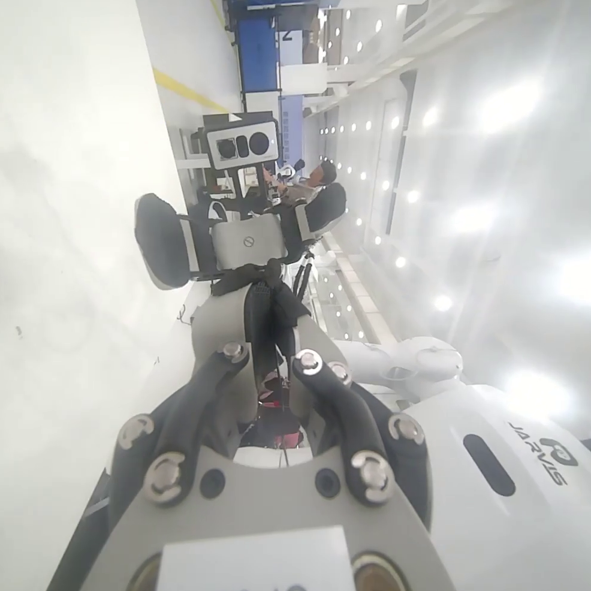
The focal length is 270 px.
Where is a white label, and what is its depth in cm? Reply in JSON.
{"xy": [298, 570], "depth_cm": 4.6}
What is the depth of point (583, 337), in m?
3.222
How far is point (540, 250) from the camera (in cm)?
354.3
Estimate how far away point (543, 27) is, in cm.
324.8
